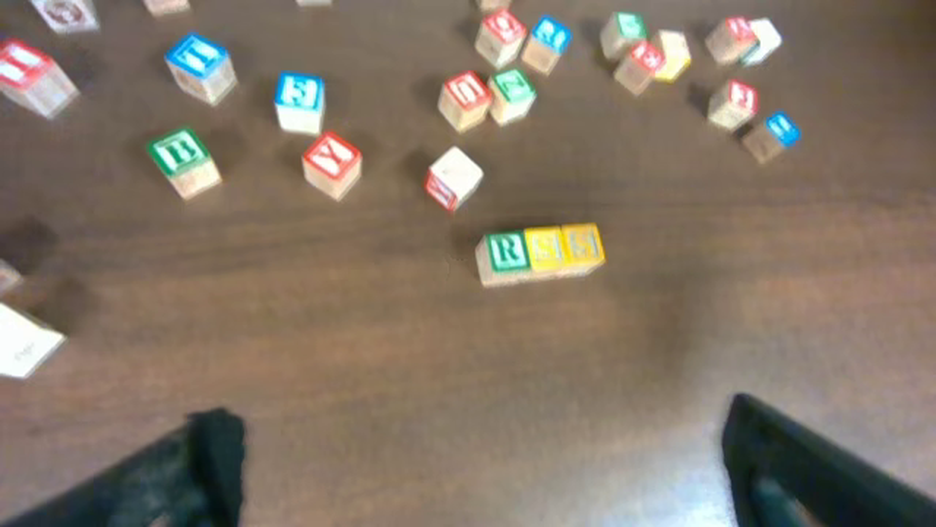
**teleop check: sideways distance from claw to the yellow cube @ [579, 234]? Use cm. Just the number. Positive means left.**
-8.5

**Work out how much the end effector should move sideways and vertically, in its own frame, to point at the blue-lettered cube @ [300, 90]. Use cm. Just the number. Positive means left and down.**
12.5, -3.4

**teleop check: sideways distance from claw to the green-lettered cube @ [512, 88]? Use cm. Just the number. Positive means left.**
-3.7

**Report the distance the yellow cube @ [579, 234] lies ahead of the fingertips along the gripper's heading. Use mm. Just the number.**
267

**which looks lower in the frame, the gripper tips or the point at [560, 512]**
the point at [560, 512]

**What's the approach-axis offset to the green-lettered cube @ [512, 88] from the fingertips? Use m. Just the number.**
0.352

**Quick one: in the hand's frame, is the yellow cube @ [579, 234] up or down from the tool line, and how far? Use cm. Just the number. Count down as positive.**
6.8

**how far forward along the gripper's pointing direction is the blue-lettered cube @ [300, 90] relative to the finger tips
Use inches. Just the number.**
11.9

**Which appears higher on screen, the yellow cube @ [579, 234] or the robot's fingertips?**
the yellow cube @ [579, 234]

